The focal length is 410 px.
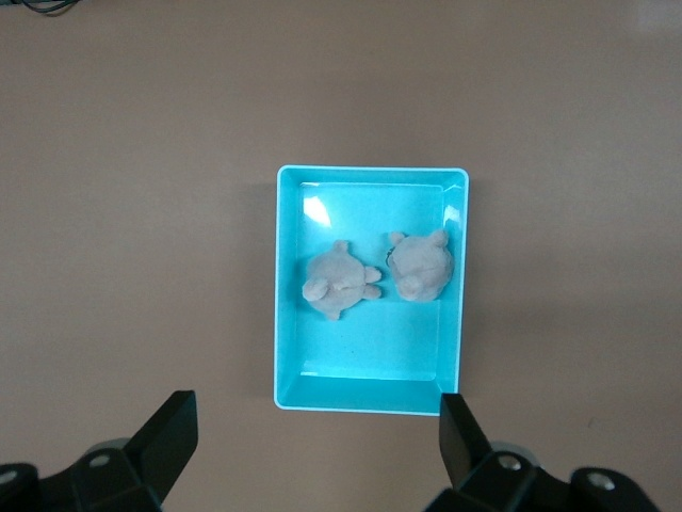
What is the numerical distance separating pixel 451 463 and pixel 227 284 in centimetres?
55.5

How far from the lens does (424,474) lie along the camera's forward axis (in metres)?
0.65

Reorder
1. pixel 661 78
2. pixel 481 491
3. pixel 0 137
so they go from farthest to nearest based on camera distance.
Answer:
1. pixel 0 137
2. pixel 661 78
3. pixel 481 491

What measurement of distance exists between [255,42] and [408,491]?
736 millimetres

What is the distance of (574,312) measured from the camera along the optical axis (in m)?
0.62

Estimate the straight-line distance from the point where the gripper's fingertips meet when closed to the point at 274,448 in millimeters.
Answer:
561

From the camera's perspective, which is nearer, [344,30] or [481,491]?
[481,491]

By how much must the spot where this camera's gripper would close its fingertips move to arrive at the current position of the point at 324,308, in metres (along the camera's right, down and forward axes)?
(-0.018, 0.005, 0.415)

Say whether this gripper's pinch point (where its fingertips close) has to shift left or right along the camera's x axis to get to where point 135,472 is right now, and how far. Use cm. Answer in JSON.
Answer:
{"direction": "left", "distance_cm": 4.7}

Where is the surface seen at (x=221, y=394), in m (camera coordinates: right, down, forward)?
(-0.197, 0.213, 0.658)

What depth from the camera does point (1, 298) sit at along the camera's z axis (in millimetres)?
661

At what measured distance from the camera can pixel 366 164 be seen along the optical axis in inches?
24.49

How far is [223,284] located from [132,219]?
17.5cm

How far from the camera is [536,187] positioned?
61.3 cm

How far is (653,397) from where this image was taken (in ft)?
2.06

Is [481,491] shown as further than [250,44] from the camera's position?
No

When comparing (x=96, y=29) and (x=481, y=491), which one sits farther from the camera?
(x=96, y=29)

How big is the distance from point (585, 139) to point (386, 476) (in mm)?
600

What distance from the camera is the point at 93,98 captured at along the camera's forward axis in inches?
24.89

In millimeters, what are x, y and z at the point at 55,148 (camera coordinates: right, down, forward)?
(-451, -175, 640)

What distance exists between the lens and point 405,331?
638 mm

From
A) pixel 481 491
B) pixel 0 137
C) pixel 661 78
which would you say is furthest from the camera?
pixel 0 137

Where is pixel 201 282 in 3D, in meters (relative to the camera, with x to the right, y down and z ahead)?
(-0.223, 0.034, 0.646)

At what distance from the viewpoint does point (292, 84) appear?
618 millimetres

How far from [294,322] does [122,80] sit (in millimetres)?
456

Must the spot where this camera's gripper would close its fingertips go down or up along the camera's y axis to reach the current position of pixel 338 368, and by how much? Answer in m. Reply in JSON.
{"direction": "down", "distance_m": 0.107}

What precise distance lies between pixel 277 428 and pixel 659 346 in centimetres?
60.2
